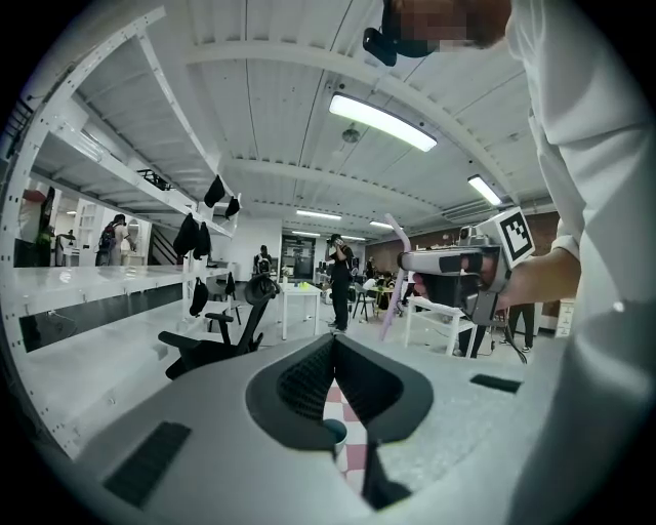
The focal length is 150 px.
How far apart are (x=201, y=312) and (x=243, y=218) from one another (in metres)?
4.309

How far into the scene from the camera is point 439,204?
10.832 feet

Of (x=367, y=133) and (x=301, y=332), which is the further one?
(x=301, y=332)

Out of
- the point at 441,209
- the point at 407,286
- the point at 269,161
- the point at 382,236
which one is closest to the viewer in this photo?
the point at 269,161

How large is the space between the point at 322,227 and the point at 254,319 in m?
4.253

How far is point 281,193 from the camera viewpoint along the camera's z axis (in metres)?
3.603

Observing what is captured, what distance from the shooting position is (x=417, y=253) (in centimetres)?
18.0

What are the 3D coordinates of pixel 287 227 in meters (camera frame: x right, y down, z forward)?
(-1.284, -0.999, 4.665)

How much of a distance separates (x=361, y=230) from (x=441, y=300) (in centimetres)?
484.5

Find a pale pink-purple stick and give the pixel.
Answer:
(393, 303)

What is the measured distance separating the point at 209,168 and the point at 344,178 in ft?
7.785

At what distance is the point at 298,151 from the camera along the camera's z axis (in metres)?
2.107

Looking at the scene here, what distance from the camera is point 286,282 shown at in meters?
2.260

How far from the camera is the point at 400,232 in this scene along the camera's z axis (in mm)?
203

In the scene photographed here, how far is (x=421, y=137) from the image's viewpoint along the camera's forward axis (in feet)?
3.945

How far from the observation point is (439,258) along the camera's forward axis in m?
0.164

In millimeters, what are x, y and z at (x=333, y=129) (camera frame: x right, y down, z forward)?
(63, -1672, 1648)
